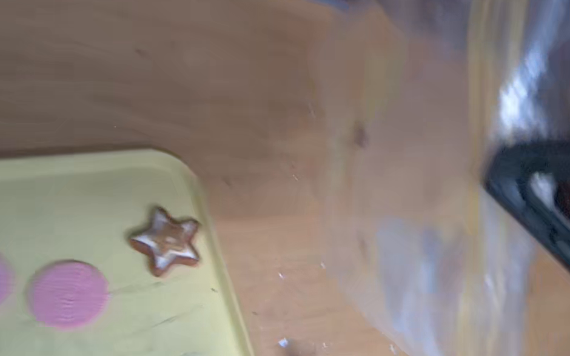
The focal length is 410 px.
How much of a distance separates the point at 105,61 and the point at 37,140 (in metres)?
0.087

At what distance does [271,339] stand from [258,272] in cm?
5.7

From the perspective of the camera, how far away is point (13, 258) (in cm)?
31.3

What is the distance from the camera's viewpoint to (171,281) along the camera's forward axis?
1.128 feet

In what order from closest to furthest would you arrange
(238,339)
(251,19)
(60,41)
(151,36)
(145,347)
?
(145,347), (238,339), (60,41), (151,36), (251,19)

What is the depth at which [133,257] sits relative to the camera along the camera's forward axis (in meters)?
0.341

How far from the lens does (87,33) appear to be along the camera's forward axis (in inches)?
15.99

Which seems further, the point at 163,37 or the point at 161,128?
the point at 163,37

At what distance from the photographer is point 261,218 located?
39.9cm

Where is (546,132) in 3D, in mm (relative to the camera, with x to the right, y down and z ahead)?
(88, -15, 125)

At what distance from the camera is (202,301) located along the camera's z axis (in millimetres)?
346

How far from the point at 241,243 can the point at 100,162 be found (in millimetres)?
121

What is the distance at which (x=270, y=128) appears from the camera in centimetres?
44.7

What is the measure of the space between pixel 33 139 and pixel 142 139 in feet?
0.233

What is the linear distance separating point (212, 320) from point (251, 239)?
0.076 meters

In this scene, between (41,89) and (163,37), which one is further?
(163,37)

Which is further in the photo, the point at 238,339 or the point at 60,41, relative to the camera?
the point at 60,41

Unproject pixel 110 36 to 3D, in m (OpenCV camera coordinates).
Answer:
(-0.142, -0.110, 0.413)

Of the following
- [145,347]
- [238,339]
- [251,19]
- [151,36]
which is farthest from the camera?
[251,19]

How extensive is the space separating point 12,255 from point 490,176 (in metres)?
0.310

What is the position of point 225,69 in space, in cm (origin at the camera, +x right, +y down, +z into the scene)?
(-5.3, -9.9, 45.3)

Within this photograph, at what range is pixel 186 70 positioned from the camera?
43.2 centimetres

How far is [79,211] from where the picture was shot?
340 mm
